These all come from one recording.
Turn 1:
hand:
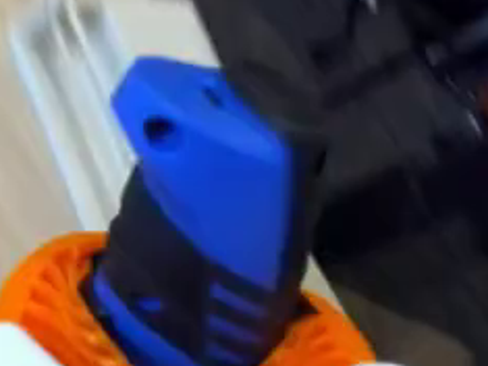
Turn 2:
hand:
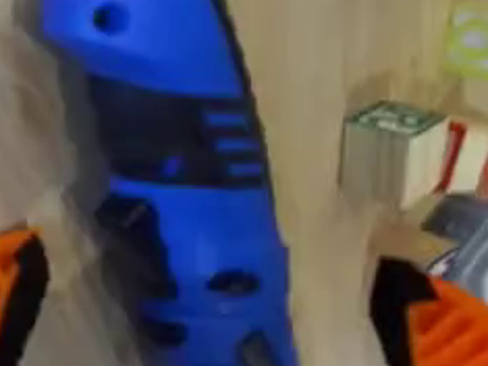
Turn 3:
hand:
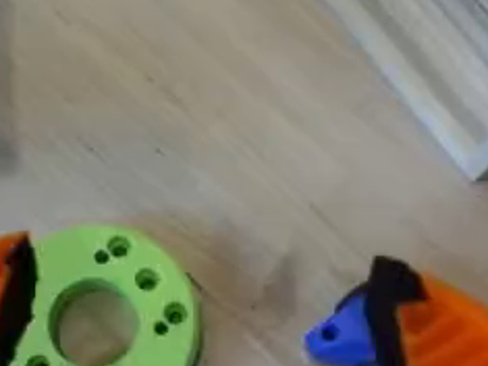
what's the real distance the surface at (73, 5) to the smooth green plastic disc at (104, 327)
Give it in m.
0.17 meters

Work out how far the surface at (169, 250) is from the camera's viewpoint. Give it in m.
0.35 meters

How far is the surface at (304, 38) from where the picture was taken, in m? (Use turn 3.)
0.40 meters

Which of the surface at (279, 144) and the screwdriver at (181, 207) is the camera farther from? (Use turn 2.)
The surface at (279, 144)

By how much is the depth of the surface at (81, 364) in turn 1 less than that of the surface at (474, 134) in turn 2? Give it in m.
0.17 meters

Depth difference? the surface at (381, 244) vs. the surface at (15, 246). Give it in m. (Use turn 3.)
0.17 meters

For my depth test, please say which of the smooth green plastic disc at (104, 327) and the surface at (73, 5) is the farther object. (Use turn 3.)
The surface at (73, 5)

